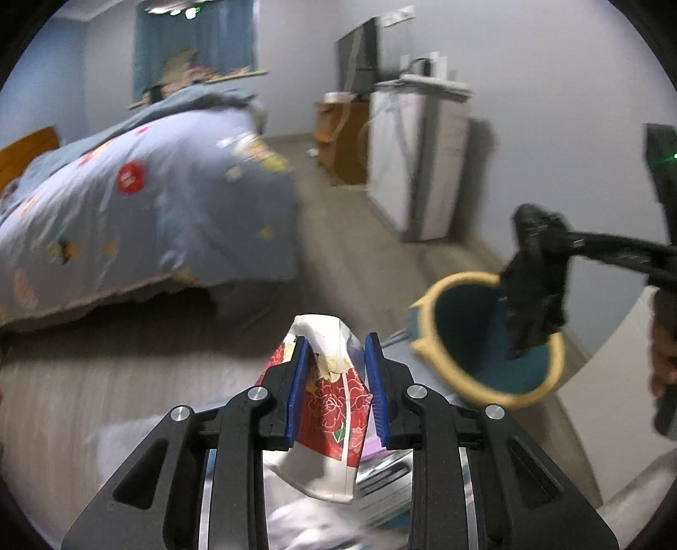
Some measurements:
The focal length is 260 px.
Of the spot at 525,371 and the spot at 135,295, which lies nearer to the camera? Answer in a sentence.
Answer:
In the comparison between the spot at 525,371 and the spot at 135,295, the closer to the camera is the spot at 525,371.
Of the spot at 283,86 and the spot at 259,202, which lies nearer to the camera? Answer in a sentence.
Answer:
In the comparison between the spot at 283,86 and the spot at 259,202, the closer to the camera is the spot at 259,202.
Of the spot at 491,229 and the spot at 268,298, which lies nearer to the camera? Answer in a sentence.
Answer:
In the comparison between the spot at 491,229 and the spot at 268,298, the closer to the camera is the spot at 268,298.
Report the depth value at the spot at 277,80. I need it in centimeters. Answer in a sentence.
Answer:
Seen from the camera, the spot at 277,80 lies at a depth of 218.6 cm.
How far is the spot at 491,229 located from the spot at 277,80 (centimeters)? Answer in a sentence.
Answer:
The distance of the spot at 491,229 from the spot at 277,80 is about 271.2 cm.
